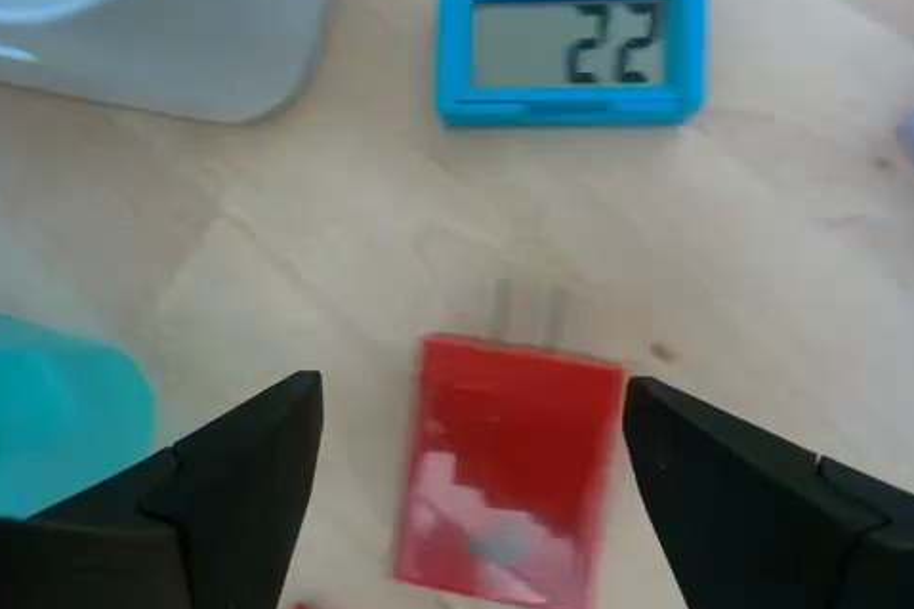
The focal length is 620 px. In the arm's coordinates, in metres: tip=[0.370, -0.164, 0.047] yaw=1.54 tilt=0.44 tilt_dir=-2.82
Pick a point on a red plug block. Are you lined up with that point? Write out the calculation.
Red plug block: at (519, 403)
Spot straight below the gripper: (478, 388)
Error right in the picture ~ 0.008 m
Error up in the picture ~ -0.003 m
Picture right, in the arm's axes = (cos(yaw), sin(yaw)) = (cos(1.54), sin(1.54)) = (0.031, 1.000)
Picture up, in the arm's axes = (-sin(yaw), cos(yaw)) = (-1.000, 0.031)
Move = error right * picture right + error up * picture up = 0.008 * (0.031, 1.000) + (-0.003) * (-1.000, 0.031) = (0.003, 0.008) m
New position = tip + move = (0.370, -0.164) + (0.003, 0.008) = (0.373, -0.156) m
Length of the move = sqrt(0.003**2 + 0.008**2) = 0.009 m
Lined up (within 0.02 m)? 0.009 < 0.02, so yes
